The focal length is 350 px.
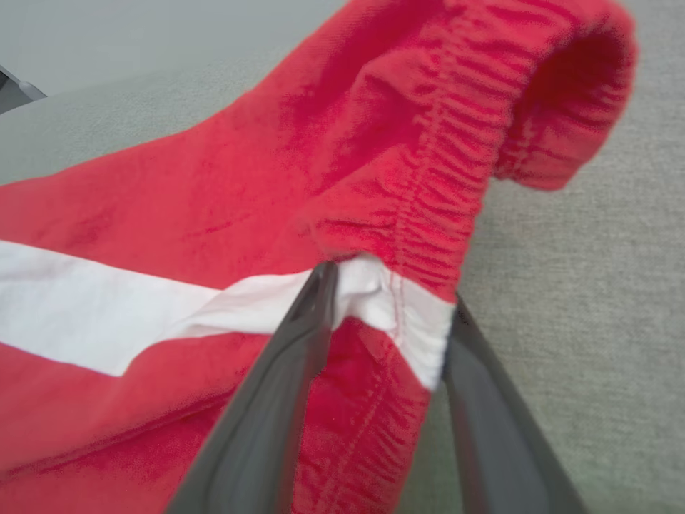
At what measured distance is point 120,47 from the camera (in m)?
0.702

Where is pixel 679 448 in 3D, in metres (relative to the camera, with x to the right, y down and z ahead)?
(0.093, 0.054, 0.085)

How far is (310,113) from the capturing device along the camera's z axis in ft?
0.410

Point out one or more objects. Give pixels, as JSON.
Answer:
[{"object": "gathered elastic waistband", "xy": [427, 215]}]

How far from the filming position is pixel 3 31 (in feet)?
2.469

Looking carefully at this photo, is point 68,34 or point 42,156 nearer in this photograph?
point 42,156

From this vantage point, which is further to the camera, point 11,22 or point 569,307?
point 11,22

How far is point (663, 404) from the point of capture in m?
0.090

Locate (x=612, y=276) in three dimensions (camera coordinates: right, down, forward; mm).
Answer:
(92, 7, 109)

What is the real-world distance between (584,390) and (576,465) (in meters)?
0.021

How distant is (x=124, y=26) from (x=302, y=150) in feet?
2.437

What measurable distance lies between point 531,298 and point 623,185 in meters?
0.061

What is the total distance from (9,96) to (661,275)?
2236 mm

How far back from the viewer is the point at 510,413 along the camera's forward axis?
6.4 centimetres

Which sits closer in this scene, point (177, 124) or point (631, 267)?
point (631, 267)

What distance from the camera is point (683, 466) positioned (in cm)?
8.3

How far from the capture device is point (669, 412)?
89 mm

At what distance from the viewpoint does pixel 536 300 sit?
11.5cm
